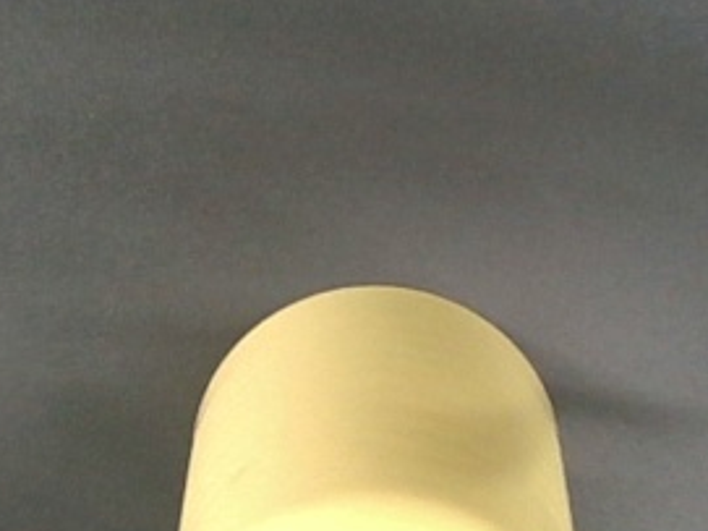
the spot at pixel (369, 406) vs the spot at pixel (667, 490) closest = The spot at pixel (369, 406)
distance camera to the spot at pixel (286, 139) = 20.3cm
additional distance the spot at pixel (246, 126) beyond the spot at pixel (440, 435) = 5.4cm
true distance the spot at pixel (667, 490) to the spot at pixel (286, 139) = 10.9cm
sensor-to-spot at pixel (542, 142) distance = 20.3cm
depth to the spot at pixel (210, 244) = 20.7cm
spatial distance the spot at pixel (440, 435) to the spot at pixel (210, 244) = 7.8cm
